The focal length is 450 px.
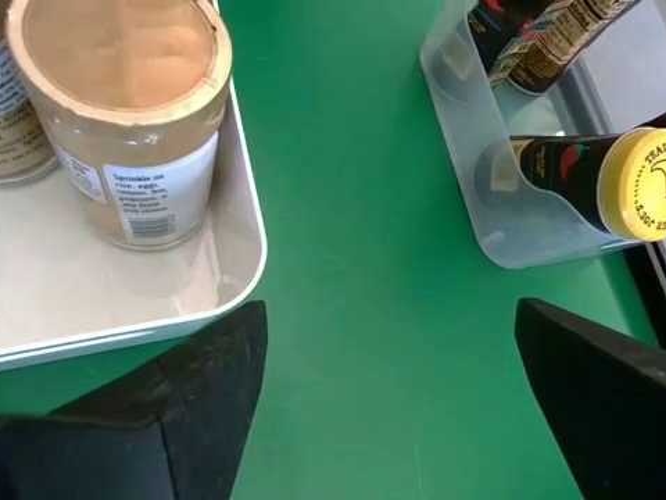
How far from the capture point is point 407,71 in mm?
316

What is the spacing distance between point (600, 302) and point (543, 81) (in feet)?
0.543

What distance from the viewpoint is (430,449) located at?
0.772 feet

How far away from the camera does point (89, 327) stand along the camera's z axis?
204 mm

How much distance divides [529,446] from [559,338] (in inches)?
8.01

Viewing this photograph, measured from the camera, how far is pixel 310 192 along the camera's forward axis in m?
0.263

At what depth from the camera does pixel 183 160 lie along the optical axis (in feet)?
0.493

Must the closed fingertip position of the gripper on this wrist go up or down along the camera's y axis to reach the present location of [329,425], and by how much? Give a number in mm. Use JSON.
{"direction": "down", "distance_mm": 69}

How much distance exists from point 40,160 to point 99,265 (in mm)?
54

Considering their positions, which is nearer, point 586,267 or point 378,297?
point 378,297

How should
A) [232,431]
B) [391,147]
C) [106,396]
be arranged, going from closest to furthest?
[106,396] < [232,431] < [391,147]

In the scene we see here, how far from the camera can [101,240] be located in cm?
21.8

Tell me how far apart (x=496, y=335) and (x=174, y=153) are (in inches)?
8.37

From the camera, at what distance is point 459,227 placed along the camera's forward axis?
0.943ft

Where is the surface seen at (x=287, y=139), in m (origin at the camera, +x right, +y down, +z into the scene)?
(-0.027, -0.066, 0.270)

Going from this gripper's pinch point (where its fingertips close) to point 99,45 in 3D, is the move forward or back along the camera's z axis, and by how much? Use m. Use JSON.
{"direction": "forward", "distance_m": 0.023}

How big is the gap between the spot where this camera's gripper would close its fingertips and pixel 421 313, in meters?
0.156

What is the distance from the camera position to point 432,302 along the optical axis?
264 mm

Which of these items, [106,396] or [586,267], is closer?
[106,396]

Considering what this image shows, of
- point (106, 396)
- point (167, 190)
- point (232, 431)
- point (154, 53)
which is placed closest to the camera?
point (106, 396)

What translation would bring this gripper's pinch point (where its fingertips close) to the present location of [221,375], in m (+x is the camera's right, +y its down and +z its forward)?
(-0.033, 0.004, -0.030)

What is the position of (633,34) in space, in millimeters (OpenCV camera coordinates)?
(212, -152, 308)

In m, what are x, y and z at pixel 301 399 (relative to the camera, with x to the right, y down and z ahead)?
(-0.015, 0.074, 0.224)

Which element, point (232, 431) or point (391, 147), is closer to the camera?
point (232, 431)

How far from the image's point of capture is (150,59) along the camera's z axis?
13.4cm

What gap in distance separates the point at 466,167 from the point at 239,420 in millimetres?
239

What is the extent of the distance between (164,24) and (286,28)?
177 mm
